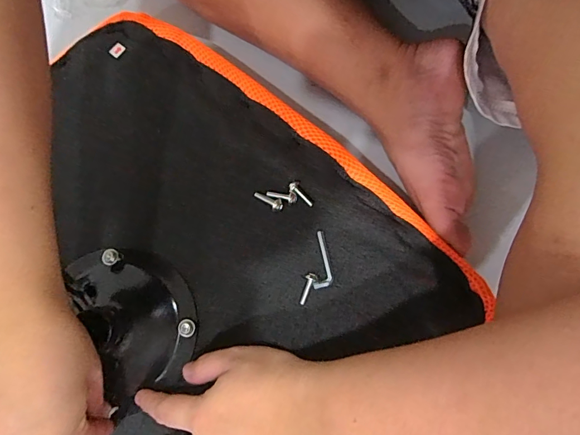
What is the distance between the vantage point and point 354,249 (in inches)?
12.80

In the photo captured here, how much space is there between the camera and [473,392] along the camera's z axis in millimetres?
156

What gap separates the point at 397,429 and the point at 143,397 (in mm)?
194

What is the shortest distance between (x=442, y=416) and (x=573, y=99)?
14.6 cm

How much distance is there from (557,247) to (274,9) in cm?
29.7

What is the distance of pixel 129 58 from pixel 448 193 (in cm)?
30.7

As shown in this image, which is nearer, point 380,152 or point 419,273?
point 419,273

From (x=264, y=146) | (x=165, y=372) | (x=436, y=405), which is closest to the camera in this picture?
(x=436, y=405)

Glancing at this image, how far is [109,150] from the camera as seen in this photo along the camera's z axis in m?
0.351

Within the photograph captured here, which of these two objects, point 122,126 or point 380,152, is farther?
point 380,152

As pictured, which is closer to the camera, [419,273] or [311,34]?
[419,273]

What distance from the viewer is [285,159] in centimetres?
34.1

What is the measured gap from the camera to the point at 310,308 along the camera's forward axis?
0.315 m

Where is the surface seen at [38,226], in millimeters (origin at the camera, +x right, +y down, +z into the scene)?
(-133, 5, 212)

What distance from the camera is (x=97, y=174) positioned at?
343 millimetres

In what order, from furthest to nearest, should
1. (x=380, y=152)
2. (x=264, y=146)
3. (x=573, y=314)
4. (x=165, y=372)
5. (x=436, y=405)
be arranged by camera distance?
(x=380, y=152) > (x=264, y=146) > (x=165, y=372) > (x=436, y=405) > (x=573, y=314)

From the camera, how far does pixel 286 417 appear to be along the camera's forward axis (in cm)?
21.8

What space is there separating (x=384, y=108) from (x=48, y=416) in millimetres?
337

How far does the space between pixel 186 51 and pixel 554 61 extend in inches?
11.62

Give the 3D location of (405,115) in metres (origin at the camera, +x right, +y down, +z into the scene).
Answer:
(0.104, -0.092, 0.362)

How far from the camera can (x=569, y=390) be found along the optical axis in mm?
131

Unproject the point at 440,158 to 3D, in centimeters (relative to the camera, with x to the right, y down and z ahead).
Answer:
(12.7, -5.0, 33.9)

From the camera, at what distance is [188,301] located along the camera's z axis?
0.321 metres
